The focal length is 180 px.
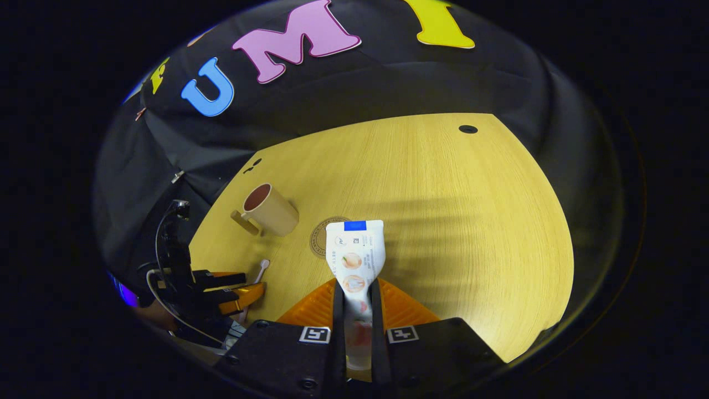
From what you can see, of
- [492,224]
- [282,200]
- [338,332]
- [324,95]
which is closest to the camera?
[338,332]

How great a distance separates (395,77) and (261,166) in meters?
0.625

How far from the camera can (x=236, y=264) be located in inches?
13.57

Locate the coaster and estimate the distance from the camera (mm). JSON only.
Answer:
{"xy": [318, 244], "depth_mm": 305}

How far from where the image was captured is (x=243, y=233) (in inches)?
16.13

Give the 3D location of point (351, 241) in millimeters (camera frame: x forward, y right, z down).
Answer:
(135, -3, 32)

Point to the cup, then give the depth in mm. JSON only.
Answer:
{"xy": [271, 211], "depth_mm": 307}

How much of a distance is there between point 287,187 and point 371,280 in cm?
41.8

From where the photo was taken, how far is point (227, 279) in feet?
0.844

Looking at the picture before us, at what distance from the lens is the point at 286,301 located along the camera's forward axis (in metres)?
0.245

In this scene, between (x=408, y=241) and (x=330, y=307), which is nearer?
(x=330, y=307)

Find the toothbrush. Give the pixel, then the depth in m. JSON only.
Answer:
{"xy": [265, 264], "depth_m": 0.308}

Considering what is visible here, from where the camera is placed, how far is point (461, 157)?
0.320m

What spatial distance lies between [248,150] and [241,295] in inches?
32.20

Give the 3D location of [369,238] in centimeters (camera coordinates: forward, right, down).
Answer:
(13.6, 1.1, 3.0)

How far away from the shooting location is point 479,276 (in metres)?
0.171

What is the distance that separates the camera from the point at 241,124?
594 mm

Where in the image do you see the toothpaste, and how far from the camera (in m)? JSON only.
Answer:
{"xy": [354, 255], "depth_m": 0.130}

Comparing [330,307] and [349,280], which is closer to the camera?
[330,307]

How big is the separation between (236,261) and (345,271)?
0.379m

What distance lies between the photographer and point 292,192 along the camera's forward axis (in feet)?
1.459
